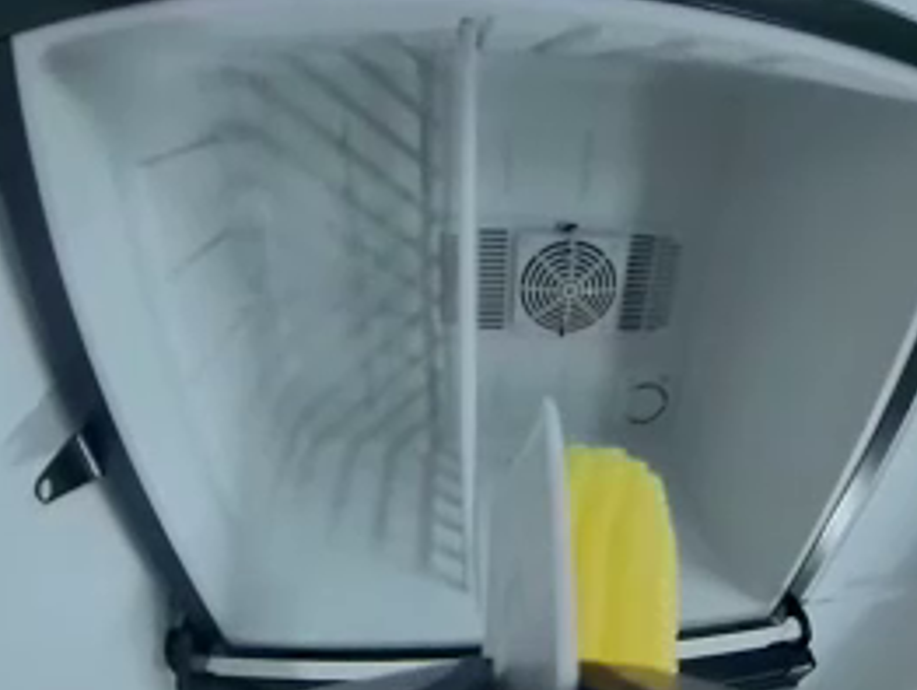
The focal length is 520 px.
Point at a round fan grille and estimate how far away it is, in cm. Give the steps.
Location: (568, 285)
Opposite edges: (533, 320), (600, 253)
Size in the image = √((600 - 533)² + (320 - 253)²) = 95 px
True size ≈ 7.8 cm
Depth = focal length · true size / size in the image = 520 · 7.8 / 95 = 42.7 cm
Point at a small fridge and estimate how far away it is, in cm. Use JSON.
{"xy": [344, 197], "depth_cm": 37.1}
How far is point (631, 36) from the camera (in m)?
0.188
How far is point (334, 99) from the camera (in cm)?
33.0
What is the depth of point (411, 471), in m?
0.480
